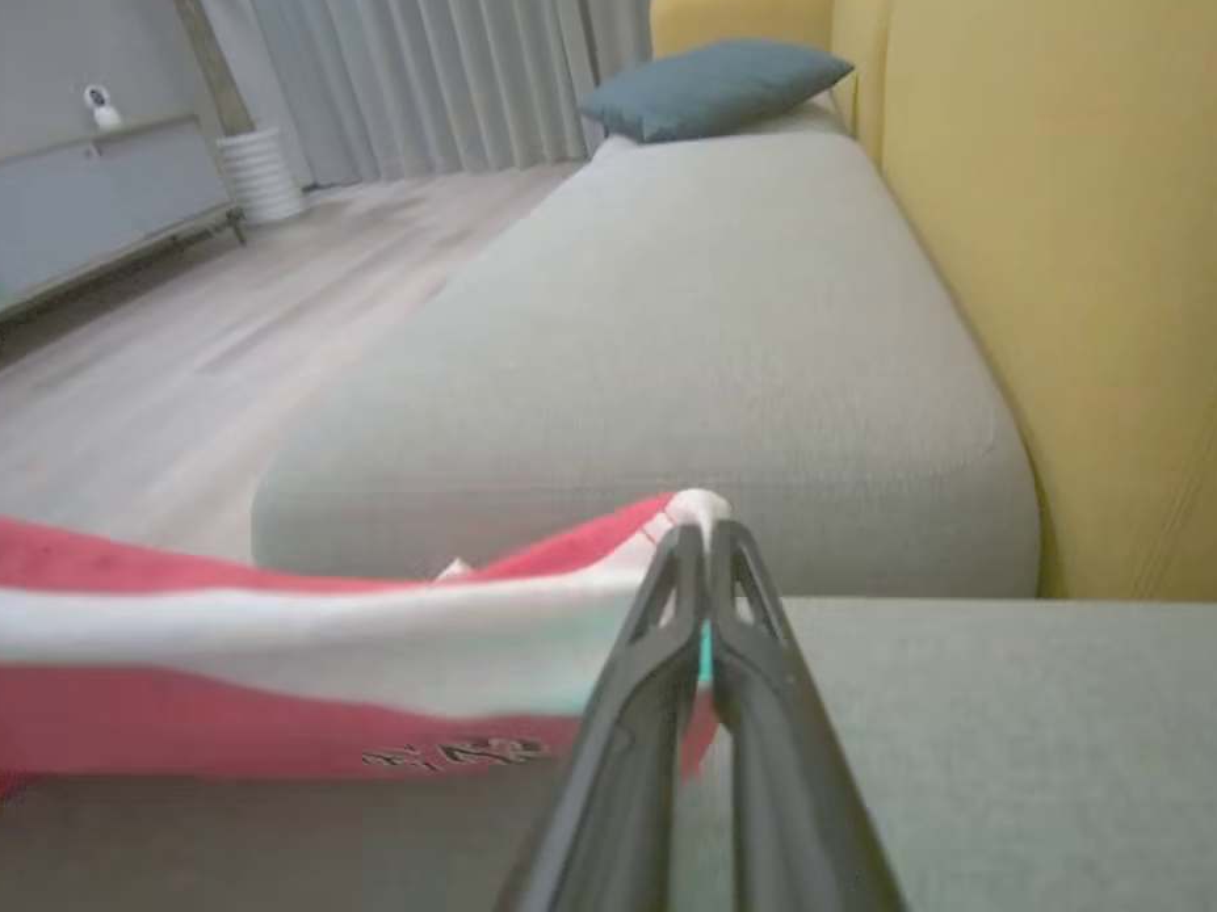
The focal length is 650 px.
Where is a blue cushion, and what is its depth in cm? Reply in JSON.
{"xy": [689, 96], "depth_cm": 128.0}
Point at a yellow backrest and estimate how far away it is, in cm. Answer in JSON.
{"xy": [1208, 168], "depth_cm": 26.7}
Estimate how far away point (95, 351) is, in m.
1.766
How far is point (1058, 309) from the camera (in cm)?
40.6
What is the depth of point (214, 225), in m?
2.671
